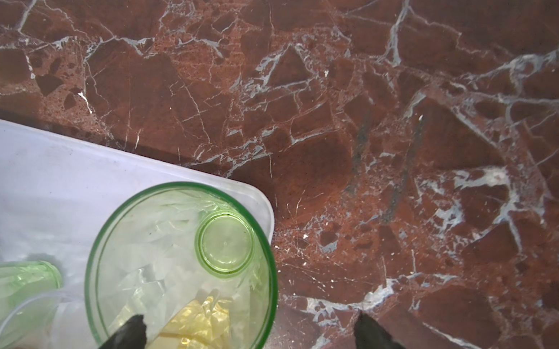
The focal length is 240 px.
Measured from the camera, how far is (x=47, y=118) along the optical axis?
0.238 m

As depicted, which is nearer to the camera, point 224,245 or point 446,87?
point 224,245

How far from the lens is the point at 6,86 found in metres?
0.239

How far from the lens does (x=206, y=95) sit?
25.5cm

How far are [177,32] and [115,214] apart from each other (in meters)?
0.233

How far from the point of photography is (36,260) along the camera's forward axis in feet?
0.711

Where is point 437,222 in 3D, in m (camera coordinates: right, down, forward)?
(0.150, 0.044, 0.256)

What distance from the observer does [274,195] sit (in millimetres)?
247

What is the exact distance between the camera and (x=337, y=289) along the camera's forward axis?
0.787ft

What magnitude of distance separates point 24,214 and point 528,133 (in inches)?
20.32

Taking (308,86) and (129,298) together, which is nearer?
(129,298)

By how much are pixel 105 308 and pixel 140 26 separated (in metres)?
0.275

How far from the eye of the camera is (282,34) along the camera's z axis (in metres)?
0.270

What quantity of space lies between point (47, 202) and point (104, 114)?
4.16 inches

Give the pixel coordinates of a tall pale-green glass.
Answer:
(180,287)

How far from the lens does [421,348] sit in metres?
0.239

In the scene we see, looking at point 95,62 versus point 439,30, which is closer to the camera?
point 95,62

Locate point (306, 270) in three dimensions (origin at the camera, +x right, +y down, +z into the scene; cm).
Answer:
(2.5, 8.8, 24.0)
